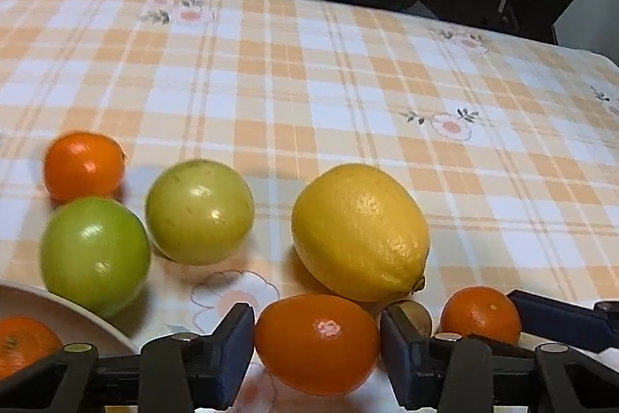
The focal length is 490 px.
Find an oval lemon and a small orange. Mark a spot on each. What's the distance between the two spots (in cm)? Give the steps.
Oval lemon: pixel (359, 231), depth ~ 18.9 cm
Small orange: pixel (83, 163), depth ~ 20.6 cm
Difference in the image plane ~ 12.6 cm
Depth difference = 20.6 - 18.9 = 1.7 cm
Total distance = sqrt(difference in the image plane**2 + depth difference**2) = sqrt(12.6**2 + 1.7**2) = 12.7 cm
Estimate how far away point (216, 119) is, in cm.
28.8
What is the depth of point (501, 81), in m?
0.406
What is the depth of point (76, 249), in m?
0.162
